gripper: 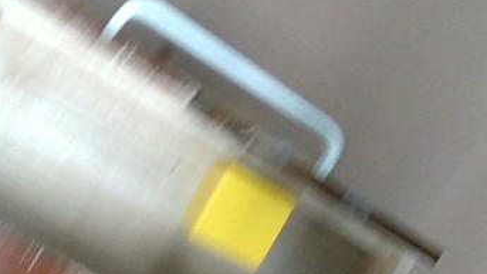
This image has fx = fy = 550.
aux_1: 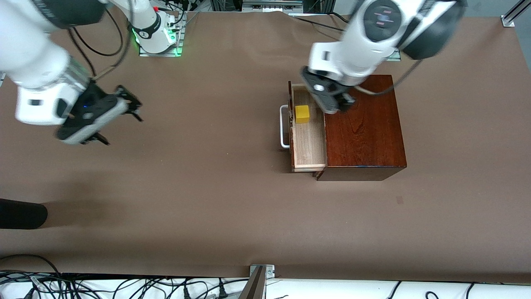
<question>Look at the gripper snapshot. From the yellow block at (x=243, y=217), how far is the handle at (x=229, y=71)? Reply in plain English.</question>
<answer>Straight-line distance, the yellow block at (x=243, y=217) to the handle at (x=229, y=71): 7.2 in.</answer>
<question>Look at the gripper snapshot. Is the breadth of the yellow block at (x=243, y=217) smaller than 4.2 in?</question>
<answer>yes</answer>
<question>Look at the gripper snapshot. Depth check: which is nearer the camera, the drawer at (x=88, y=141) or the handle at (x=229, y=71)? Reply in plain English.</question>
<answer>Looking at the drawer at (x=88, y=141) and the handle at (x=229, y=71), the camera sits closer to the drawer.</answer>
